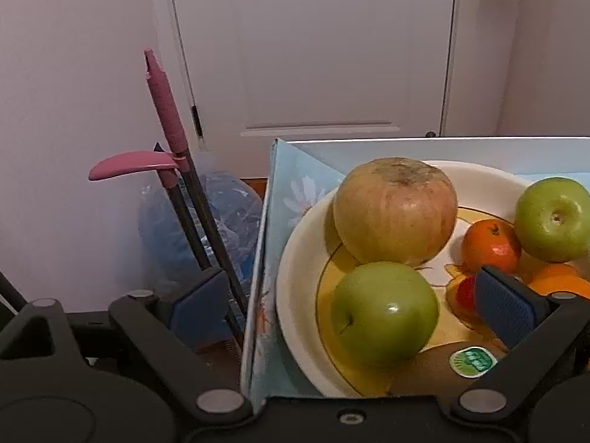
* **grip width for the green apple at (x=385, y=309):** 0.053 m
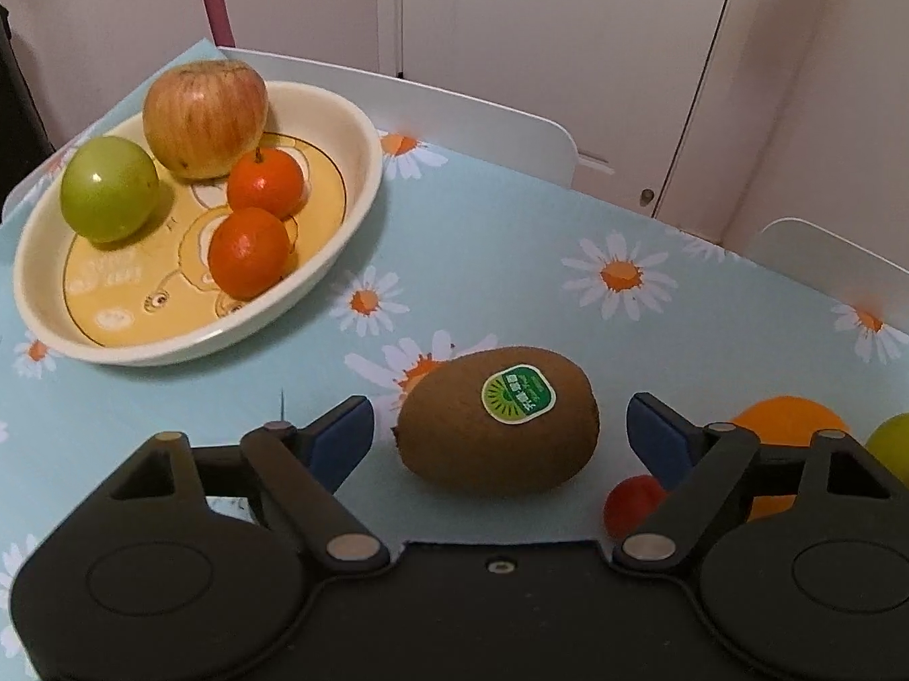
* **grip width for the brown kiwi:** 0.061 m
